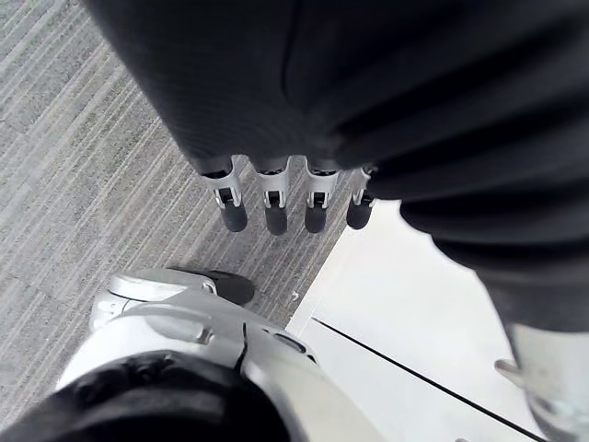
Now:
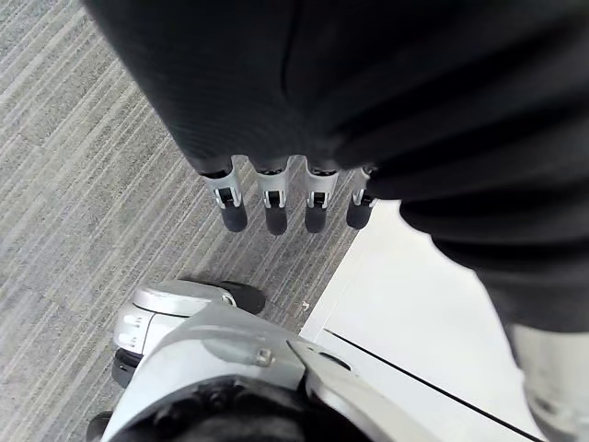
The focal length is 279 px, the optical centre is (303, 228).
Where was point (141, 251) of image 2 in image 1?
[127, 240]
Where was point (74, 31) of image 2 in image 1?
[57, 16]
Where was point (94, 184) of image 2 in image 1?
[79, 172]
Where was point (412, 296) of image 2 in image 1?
[396, 284]
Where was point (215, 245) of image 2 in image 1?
[203, 234]
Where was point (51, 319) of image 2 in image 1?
[38, 309]
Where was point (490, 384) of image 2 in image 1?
[466, 369]
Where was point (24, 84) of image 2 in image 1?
[7, 71]
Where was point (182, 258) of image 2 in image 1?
[170, 247]
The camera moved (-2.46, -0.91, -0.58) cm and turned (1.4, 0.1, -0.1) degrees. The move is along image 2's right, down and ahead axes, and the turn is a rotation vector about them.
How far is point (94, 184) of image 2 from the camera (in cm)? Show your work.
Match in image 1: (79, 172)
Lens distortion: small
With the camera's turn undone = (79, 172) rotated by (-1.4, -0.1, 0.1) degrees = (79, 179)
Disparity in x = 79 − 94 = -15 px
Pixels from centre = 79 − 303 = -224 px
Depth = (focal length × move right − pixels from centre × move ahead) / disparity = (279 × (-2.46) − (-224) × (-0.58)) / (-15) = (-686.34 − 129.92) / (-15) = -816.26 / (-15) = 54.4 cm
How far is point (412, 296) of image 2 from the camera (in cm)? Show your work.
Match in image 1: (396, 284)
Lens distortion: small
With the camera's turn undone = (396, 284) rotated by (-1.4, -0.1, 0.1) degrees = (396, 291)
Disparity in x = 396 − 412 = -16 px
Pixels from centre = 396 − 303 = 93 px
Depth = (focal length × move right − pixels from centre × move ahead) / disparity = (279 × (-2.46) − 93 × (-0.58)) / (-16) = (-686.34 − (-53.94)) / (-16) = -632.4 / (-16) = 39.5 cm
